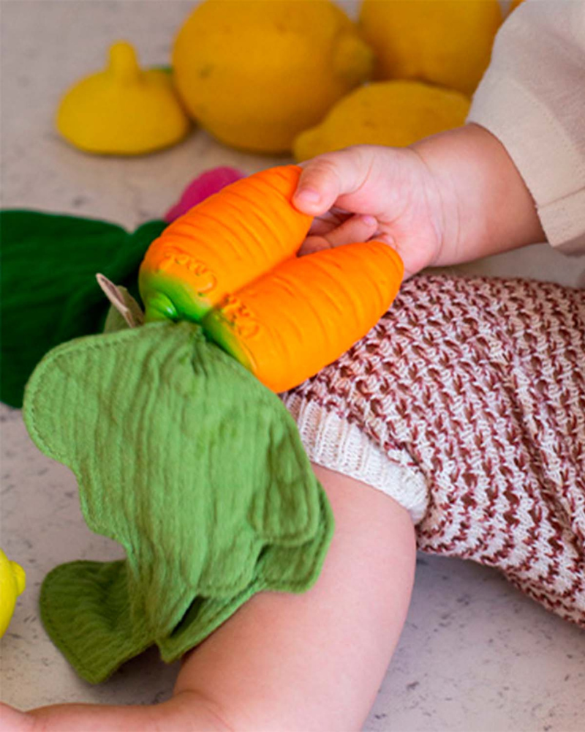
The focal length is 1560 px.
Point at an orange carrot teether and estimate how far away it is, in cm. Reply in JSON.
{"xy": [266, 279], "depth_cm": 49.2}
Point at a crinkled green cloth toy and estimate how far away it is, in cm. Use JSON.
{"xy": [170, 492], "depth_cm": 48.2}
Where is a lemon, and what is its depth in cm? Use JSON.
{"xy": [385, 118], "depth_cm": 71.7}
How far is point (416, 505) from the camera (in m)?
0.52
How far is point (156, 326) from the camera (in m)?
0.48
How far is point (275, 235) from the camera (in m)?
0.50
